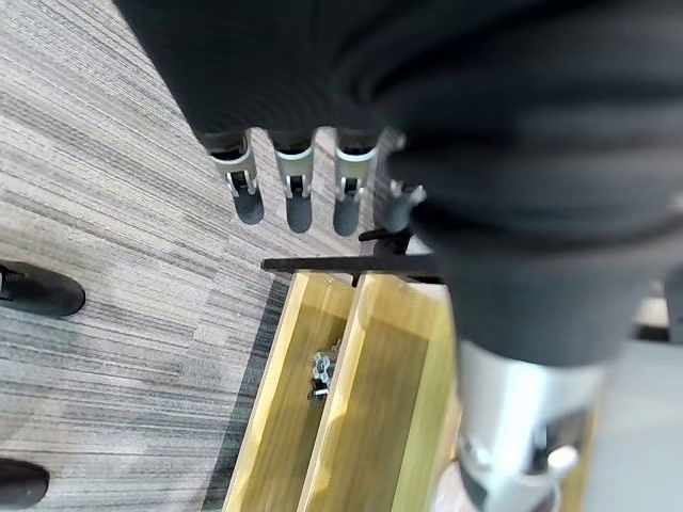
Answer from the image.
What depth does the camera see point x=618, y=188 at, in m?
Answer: 0.048 m
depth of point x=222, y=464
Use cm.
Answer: 70.4 cm
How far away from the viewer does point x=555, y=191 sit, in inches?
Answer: 2.0 in
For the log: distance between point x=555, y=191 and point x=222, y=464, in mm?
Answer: 824 mm
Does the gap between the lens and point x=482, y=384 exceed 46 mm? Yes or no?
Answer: Yes
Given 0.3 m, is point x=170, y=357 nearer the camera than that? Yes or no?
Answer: No
